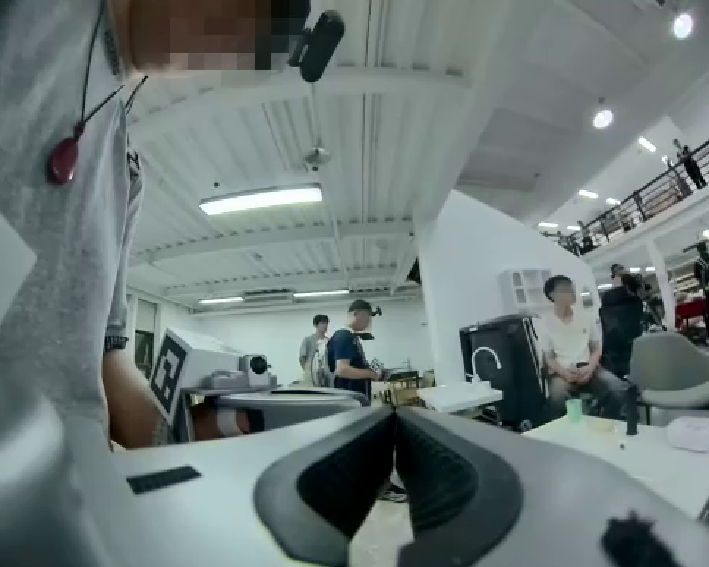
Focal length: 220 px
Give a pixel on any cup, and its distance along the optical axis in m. (x=573, y=410), 0.5 m
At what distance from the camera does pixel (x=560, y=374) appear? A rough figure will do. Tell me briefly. It's 0.9 m away.
